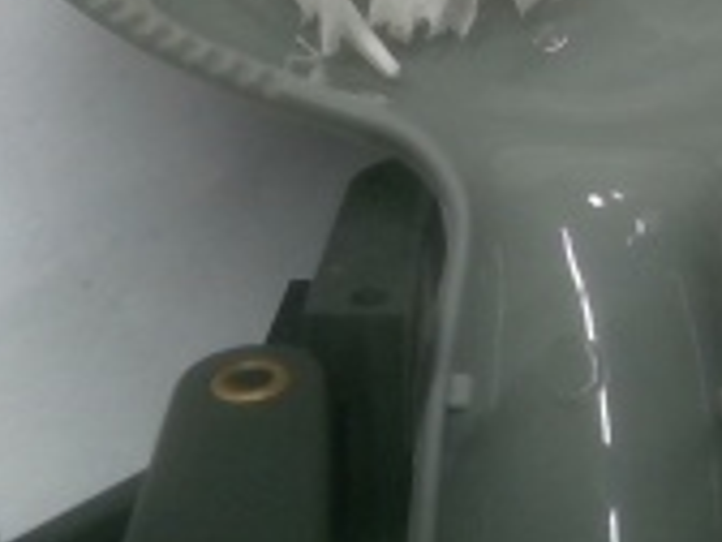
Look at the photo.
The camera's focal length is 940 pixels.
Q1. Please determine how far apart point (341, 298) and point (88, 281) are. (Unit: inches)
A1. 3 in

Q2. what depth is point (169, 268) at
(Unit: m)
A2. 0.15 m

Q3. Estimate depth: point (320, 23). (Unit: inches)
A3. 4 in

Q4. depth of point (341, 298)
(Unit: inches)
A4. 3 in

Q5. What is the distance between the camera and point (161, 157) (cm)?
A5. 15 cm

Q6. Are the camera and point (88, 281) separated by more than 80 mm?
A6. yes

